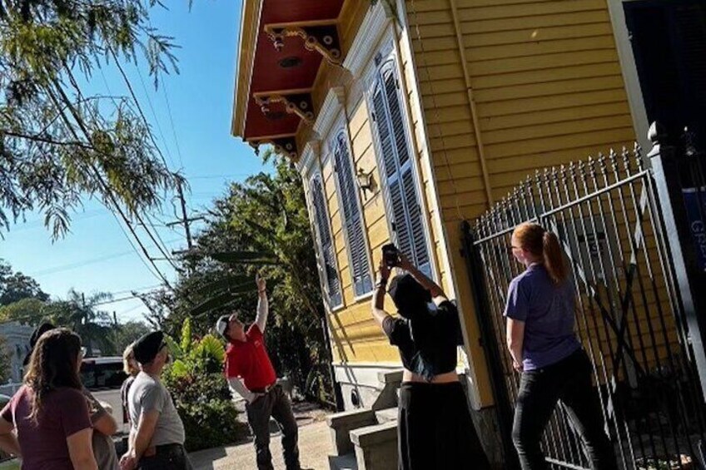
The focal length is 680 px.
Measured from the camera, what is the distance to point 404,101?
20.3 feet

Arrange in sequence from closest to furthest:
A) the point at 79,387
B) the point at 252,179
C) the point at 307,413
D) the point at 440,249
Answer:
the point at 79,387
the point at 440,249
the point at 307,413
the point at 252,179

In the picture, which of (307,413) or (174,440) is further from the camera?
(307,413)

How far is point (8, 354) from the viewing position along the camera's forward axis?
5222 centimetres

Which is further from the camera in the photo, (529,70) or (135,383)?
(529,70)

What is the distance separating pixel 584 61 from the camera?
20.9 feet

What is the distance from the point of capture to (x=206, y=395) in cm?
1388

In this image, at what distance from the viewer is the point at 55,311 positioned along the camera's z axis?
7919 cm

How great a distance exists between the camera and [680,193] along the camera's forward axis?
336cm

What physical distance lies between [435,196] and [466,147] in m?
0.54

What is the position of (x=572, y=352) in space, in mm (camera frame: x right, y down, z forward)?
(1236, 661, 3846)

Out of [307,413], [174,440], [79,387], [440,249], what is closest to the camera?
[79,387]

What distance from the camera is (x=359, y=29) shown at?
711 centimetres

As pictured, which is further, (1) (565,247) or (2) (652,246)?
(2) (652,246)

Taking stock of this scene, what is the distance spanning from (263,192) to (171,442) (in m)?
16.1

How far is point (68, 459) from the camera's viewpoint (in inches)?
128

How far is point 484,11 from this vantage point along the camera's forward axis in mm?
6254

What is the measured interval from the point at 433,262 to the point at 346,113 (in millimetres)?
2976

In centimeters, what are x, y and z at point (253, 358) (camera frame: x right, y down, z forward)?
(-97, 121, 668)

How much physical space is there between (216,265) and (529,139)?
2333 centimetres

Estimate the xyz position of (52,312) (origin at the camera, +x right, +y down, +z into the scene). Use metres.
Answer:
(-34.81, 8.95, 78.94)

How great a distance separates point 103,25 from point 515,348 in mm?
3813

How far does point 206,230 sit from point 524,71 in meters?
25.6
